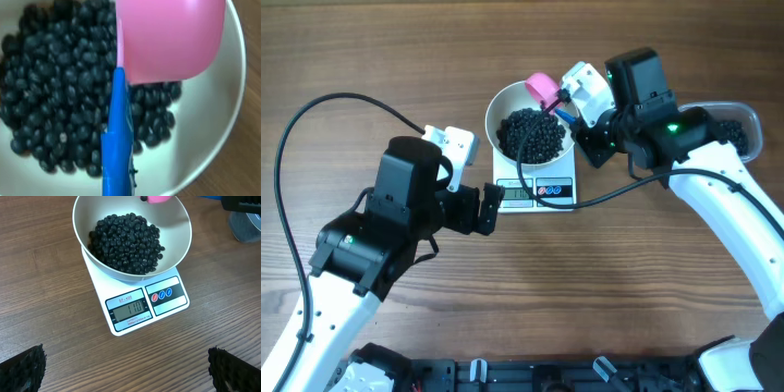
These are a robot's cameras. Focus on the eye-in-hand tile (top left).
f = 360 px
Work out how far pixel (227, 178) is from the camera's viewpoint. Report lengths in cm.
27.6

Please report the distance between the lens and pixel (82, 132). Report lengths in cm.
22.5

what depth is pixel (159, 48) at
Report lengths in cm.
11.5

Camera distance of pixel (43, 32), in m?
0.236

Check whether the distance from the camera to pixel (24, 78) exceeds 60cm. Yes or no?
no

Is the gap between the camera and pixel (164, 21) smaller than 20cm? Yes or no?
yes

